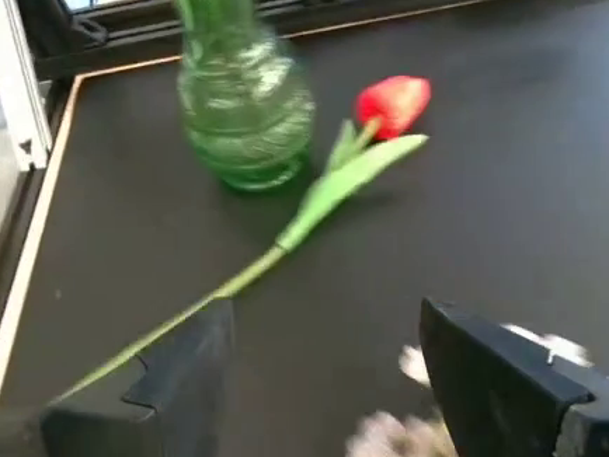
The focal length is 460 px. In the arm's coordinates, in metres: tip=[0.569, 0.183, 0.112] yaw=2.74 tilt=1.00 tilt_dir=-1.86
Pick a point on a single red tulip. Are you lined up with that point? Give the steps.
Single red tulip: pixel (390, 105)
Spot straight below the gripper: (362, 428)
Error right in the picture ≈ 0.033 m
Error up in the picture ≈ 0.175 m
Picture right, in the arm's axes = (cos(yaw), sin(yaw)) = (cos(2.74), sin(2.74)) = (-0.920, 0.391)
Picture up, in the arm's axes = (-sin(yaw), cos(yaw)) = (-0.391, -0.920)
Move = error right × picture right + error up × picture up = 0.033 × (-0.920, 0.391) + 0.175 × (-0.391, -0.920) = (-0.099, -0.148) m
New position = tip + move = (0.569, 0.183) + (-0.099, -0.148) = (0.470, 0.035) m
Length of the move = √((-0.099)² + (-0.148)²) = 0.178 m
Lined up (within 0.02 m)? 0.178 ≥ 0.02, so no
